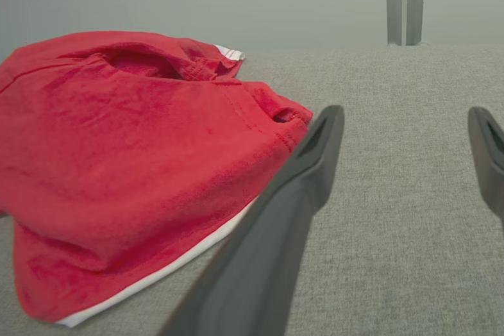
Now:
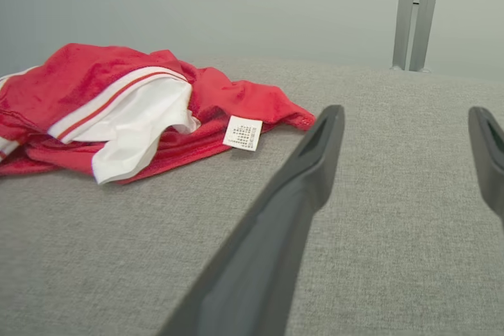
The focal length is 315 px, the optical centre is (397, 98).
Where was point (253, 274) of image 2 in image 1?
on the gripper
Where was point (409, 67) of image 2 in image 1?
[406, 42]
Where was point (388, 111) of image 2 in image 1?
[388, 93]
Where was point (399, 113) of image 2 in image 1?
[401, 93]
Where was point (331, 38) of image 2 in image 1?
[319, 22]
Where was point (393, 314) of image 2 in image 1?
[421, 327]
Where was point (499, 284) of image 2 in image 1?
out of view
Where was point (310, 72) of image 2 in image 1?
[299, 61]
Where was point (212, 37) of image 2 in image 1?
[195, 37]
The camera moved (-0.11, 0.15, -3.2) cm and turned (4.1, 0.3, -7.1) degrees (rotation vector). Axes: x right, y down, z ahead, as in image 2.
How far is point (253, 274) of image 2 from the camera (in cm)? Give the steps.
Same point in image 1: it moves with the camera, so can't triangulate
Depth by eye ~ 5.7 cm
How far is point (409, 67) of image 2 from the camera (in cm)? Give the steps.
Same point in image 1: (406, 42)
Lens distortion: small
With the camera's turn undone = (406, 42) rotated by (-4.1, -0.3, 7.1) degrees = (410, 66)
Parallax in x = 410 - 409 = 1 px, too small to triangulate
Depth by eye ~ 78.4 cm
